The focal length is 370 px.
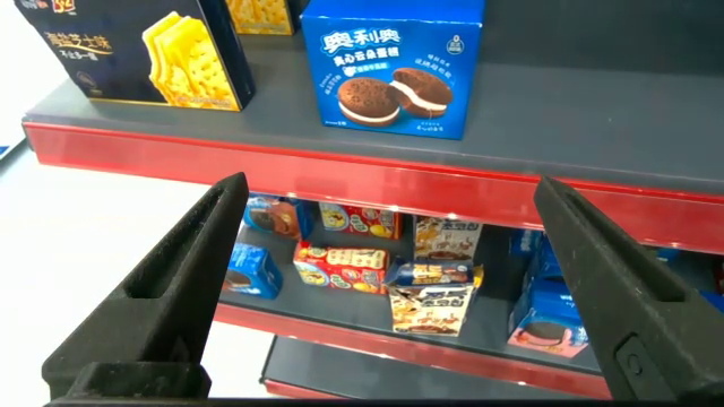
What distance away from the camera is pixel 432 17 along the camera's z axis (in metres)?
0.192

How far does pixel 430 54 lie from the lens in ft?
0.669

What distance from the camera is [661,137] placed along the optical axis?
0.250m

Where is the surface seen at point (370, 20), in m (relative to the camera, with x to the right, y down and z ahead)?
(0.005, -0.100, 0.196)

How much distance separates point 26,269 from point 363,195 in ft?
5.023

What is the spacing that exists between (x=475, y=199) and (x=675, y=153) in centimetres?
13.5

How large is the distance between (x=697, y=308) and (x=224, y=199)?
11.6 centimetres

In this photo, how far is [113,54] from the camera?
0.878 feet

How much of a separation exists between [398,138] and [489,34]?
17.4 cm

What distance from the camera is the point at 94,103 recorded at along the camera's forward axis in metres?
0.296

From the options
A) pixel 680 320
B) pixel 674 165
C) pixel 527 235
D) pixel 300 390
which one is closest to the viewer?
pixel 680 320

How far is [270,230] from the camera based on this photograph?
0.669 metres

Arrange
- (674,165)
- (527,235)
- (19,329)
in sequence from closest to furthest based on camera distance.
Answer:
(674,165), (527,235), (19,329)

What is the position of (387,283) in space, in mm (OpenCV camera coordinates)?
(33, 95, 469)

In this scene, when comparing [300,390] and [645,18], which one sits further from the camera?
[300,390]

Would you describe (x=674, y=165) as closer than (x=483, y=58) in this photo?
Yes

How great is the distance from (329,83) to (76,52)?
199mm

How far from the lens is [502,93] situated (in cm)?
28.4

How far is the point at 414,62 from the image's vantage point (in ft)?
0.688

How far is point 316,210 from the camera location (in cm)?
68.7

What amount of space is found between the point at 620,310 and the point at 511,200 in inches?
6.32

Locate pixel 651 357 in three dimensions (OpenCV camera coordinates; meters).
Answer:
(0.059, 0.030, 0.075)

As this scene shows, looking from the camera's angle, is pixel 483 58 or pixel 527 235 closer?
pixel 483 58
